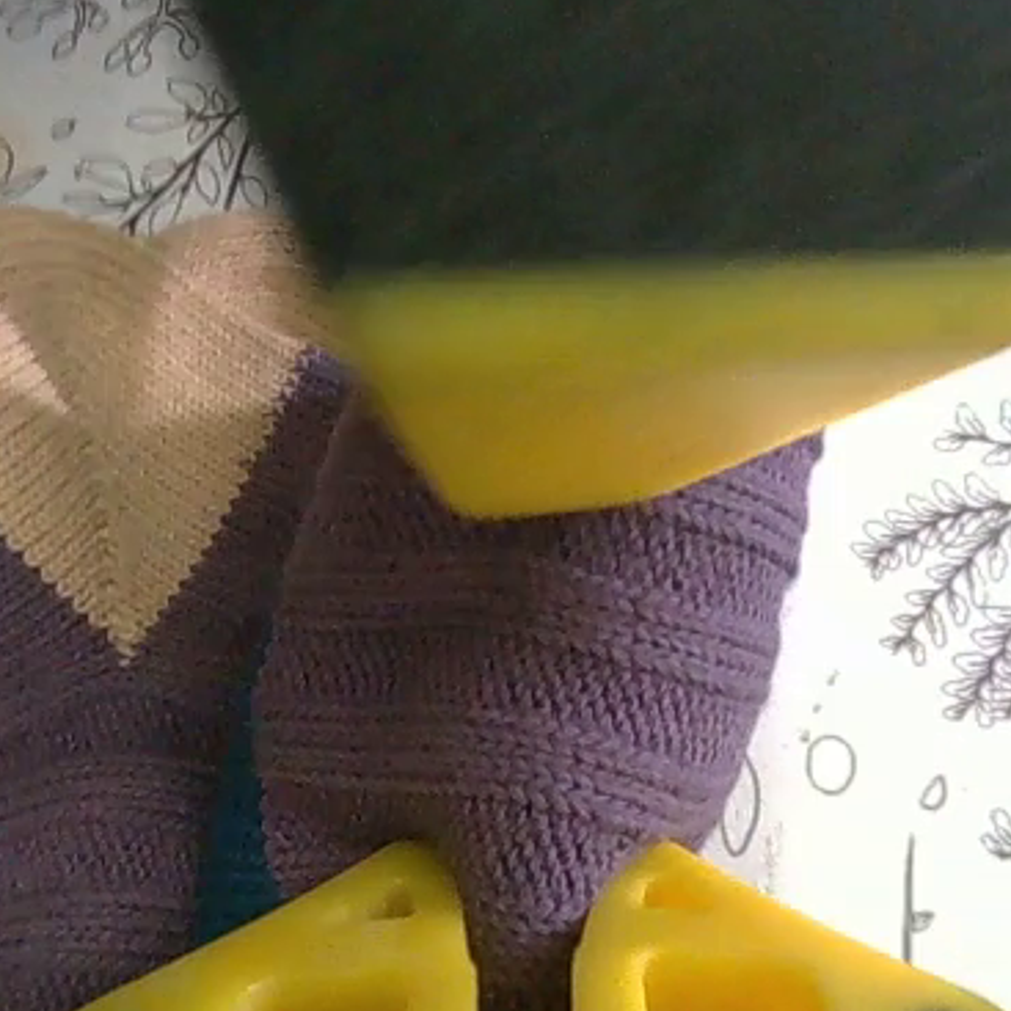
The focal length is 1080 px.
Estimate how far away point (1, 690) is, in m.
0.112
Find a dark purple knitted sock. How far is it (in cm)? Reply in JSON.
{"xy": [527, 698], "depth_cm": 8.4}
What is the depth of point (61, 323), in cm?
11.6
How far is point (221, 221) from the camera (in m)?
0.131
